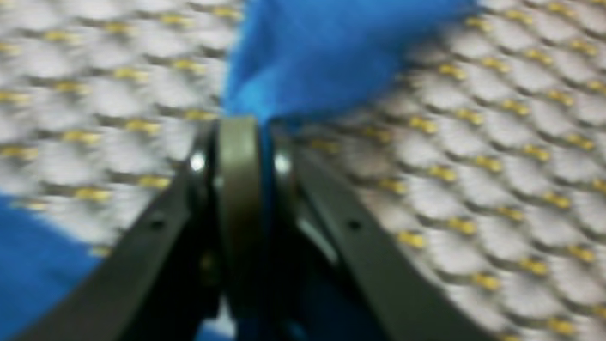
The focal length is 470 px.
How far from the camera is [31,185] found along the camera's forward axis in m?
0.192

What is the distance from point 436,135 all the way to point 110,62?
16.5 cm

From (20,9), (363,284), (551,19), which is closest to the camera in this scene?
(363,284)

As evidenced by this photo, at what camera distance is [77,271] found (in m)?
0.178

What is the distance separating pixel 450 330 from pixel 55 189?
183 millimetres

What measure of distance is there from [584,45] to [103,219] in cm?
28.1

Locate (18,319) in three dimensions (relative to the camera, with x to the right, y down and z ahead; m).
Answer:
(-0.108, 0.056, 0.166)

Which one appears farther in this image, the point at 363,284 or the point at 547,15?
the point at 547,15

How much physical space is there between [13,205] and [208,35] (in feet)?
0.395

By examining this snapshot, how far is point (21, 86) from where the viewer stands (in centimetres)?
20.5

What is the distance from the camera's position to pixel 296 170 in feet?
0.322

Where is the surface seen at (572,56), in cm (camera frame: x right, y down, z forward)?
(15.2, -6.5, 28.6)

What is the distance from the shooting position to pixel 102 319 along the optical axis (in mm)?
61

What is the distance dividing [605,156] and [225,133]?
0.795 ft

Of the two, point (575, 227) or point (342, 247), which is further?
point (575, 227)

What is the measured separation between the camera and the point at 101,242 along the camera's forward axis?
0.191 meters

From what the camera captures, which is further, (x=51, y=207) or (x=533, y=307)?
(x=533, y=307)

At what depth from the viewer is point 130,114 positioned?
21.3 cm

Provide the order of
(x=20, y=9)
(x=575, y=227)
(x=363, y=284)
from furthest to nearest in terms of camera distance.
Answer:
(x=575, y=227) → (x=20, y=9) → (x=363, y=284)

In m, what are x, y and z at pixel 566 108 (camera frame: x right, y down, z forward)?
(0.142, -0.033, 0.271)

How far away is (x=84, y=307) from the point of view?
0.208ft

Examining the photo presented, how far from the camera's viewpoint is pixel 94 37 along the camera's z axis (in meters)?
0.221

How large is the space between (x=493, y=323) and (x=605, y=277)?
0.067 metres
